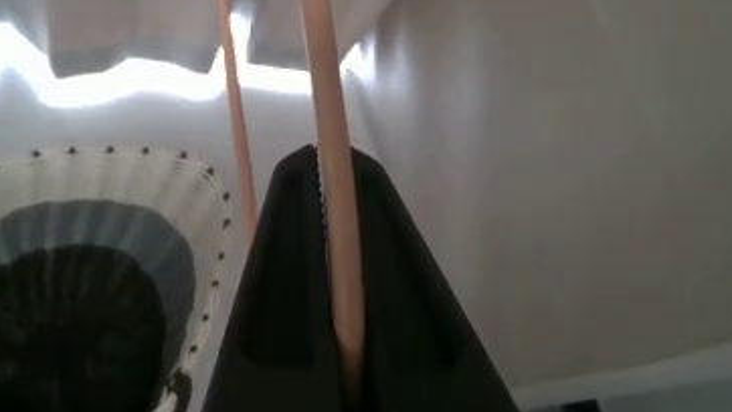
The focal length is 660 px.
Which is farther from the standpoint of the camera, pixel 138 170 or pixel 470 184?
pixel 470 184

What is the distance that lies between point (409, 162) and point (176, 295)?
597 millimetres

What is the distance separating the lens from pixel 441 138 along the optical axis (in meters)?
1.263

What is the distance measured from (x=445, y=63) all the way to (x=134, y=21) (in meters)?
0.570

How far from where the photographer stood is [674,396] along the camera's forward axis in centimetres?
112.9

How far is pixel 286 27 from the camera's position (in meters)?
1.116

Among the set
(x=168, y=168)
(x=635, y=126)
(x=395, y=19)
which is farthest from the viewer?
(x=395, y=19)

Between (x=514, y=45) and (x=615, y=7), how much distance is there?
18.1 centimetres

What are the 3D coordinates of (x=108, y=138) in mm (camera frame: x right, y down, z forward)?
(-474, -124, 1145)

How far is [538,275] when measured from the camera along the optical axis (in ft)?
3.610

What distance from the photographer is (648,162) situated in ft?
3.023

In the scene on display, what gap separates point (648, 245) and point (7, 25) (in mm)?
951

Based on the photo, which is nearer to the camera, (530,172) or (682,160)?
(682,160)

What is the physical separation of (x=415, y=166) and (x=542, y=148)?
322mm

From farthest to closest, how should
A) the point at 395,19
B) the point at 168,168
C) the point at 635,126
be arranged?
the point at 395,19 → the point at 635,126 → the point at 168,168

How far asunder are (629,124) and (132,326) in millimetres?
779

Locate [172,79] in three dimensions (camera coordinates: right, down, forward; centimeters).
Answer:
(-37.1, -24.2, 120.9)

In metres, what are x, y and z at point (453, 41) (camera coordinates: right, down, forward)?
(0.151, -0.296, 1.199)

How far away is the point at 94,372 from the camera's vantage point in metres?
0.996

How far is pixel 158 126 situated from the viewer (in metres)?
1.195

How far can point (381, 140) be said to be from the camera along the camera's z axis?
1422 mm

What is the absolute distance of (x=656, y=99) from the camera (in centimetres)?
90.3

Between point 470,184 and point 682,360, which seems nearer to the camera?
point 682,360
